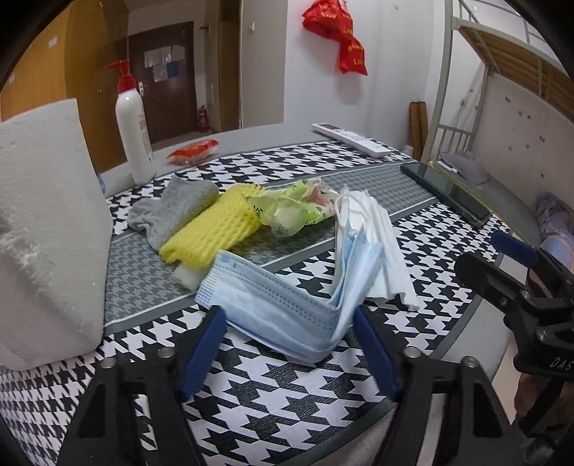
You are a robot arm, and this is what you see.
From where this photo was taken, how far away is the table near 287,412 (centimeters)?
Estimated at 9.6cm.
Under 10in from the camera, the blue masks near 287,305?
yes
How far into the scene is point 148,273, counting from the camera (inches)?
Depth: 6.2in.
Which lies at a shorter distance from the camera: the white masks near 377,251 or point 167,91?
The white masks near 377,251, it seems.
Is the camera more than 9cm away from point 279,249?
yes
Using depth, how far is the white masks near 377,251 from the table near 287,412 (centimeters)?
roughly 11.5cm
